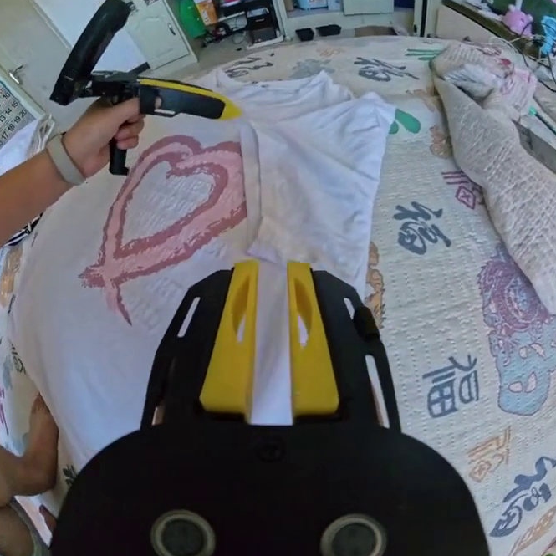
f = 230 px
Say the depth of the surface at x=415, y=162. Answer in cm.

21.3

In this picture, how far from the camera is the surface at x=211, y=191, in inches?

9.8

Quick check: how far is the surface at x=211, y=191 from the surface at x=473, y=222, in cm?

28.2

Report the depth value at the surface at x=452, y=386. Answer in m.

0.147

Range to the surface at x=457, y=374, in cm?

14.8

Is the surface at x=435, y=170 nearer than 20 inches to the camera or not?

yes

